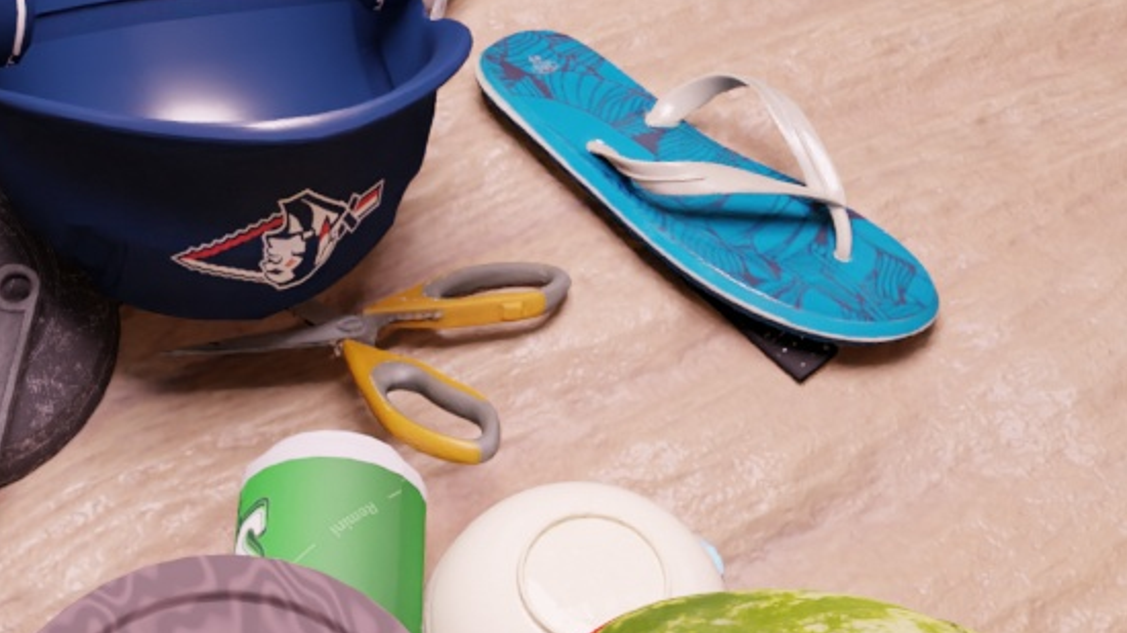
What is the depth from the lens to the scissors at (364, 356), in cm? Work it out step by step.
Opposite edges: (188, 356), (527, 263)
True size across the view ≈ 17.4 cm
Size in the image = √((527 - 188)² + (356 - 263)²) = 352 px
Focal length ≈ 1880 px
Distance from the camera = focal length · true size / size in the image = 1880 · 17.4 / 352 = 92.9 cm
